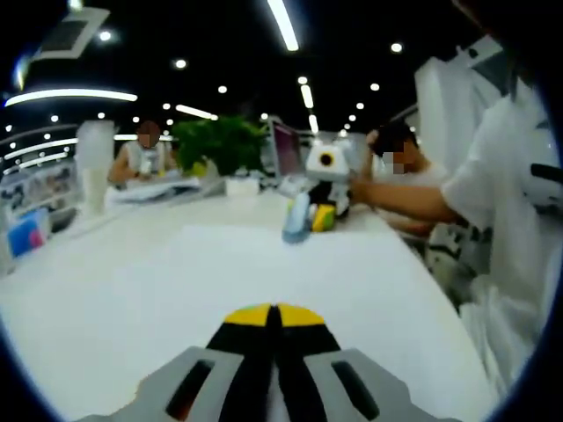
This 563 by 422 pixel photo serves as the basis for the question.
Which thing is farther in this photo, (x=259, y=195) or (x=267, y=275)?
(x=259, y=195)

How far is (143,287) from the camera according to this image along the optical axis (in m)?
0.126

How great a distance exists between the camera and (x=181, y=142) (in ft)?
1.631

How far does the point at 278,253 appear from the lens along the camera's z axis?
20.6cm

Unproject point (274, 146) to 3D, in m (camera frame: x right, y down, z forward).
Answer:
(-0.020, -0.248, 0.615)

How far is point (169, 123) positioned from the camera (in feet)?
13.326

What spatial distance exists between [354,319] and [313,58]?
3.768 metres

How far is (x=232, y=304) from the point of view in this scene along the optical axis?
125 millimetres

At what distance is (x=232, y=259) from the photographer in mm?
190

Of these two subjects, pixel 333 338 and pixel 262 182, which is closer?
pixel 333 338

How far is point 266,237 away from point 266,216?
10.2cm

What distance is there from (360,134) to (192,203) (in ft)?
22.027

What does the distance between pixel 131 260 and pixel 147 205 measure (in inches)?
13.94

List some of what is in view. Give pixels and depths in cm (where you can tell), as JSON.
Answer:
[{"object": "green plant", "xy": [220, 141], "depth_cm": 50.0}, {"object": "blue box", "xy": [26, 233]}, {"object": "tall white container", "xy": [95, 163]}, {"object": "paper", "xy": [264, 255], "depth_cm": 20.2}]

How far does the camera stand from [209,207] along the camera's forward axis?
417mm

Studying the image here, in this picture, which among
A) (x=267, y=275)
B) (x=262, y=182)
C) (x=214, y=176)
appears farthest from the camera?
(x=262, y=182)

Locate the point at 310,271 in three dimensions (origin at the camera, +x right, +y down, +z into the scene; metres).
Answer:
(0.029, 0.050, 0.173)

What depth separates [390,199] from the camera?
33.8 centimetres
